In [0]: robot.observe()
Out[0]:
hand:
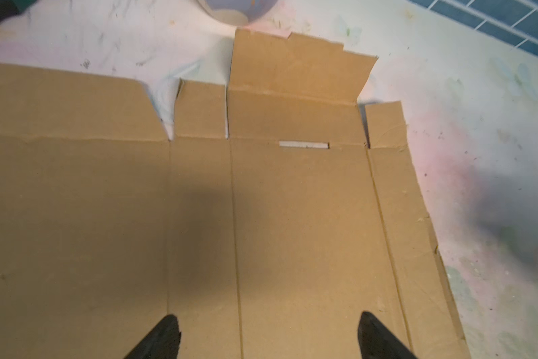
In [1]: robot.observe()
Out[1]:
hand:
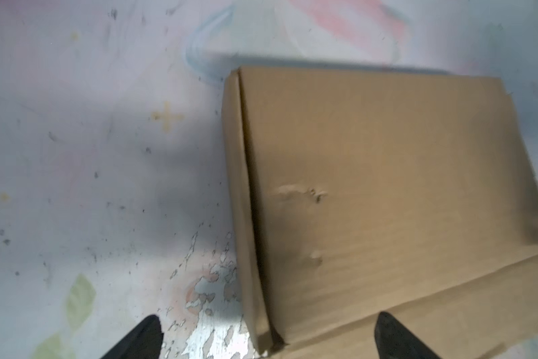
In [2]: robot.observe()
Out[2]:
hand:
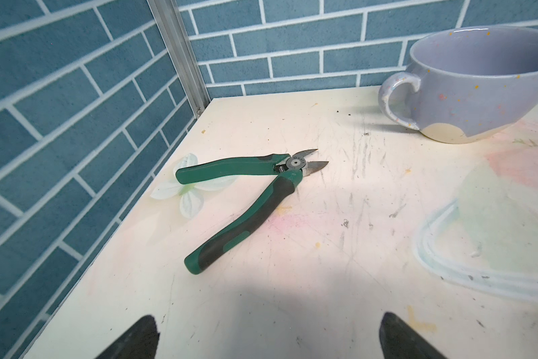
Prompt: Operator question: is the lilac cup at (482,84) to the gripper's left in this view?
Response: no

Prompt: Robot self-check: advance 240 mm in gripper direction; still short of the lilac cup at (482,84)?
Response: no

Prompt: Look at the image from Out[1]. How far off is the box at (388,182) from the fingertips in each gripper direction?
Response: 91 mm to the right, 21 mm up, 87 mm forward

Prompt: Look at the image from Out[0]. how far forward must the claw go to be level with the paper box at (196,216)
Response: 99 mm

